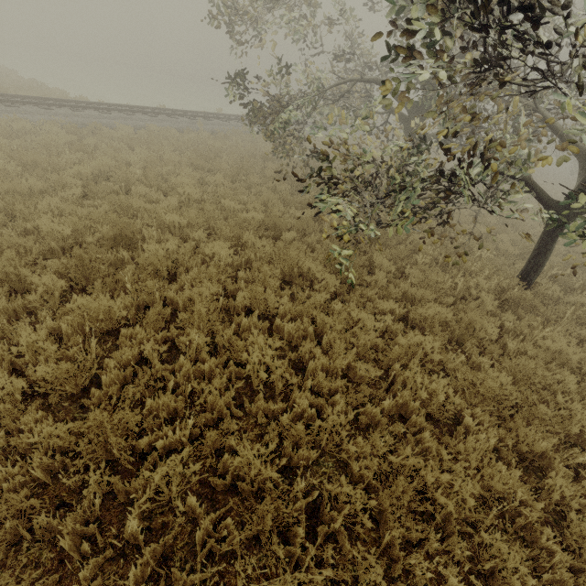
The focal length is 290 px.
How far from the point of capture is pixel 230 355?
4.25 metres

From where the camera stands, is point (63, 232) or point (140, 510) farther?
point (63, 232)

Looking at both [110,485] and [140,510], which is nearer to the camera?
[140,510]

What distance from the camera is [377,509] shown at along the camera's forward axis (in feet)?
10.3

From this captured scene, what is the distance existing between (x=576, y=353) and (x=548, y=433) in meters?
2.46

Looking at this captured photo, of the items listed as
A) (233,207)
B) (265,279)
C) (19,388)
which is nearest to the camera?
(19,388)

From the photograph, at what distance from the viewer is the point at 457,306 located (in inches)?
264

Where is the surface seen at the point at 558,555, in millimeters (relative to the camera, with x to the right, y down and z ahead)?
(2647, 2611, 2916)

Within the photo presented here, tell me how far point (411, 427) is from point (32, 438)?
176 inches

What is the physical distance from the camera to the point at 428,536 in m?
3.02

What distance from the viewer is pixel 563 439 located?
14.5ft

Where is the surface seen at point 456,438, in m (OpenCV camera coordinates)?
(2.19, 1.94, 3.92)

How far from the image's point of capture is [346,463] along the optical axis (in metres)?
3.58

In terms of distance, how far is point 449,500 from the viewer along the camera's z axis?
9.90 feet

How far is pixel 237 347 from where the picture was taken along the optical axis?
169 inches

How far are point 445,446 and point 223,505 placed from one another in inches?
115

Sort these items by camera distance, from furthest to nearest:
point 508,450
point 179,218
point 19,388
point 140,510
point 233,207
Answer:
point 233,207
point 179,218
point 508,450
point 19,388
point 140,510

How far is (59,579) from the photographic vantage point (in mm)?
2422

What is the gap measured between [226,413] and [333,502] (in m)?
1.56

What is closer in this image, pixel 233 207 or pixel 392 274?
pixel 392 274

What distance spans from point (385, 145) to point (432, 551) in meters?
6.23

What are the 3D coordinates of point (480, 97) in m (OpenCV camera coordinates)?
(2.12, -2.21, 3.31)
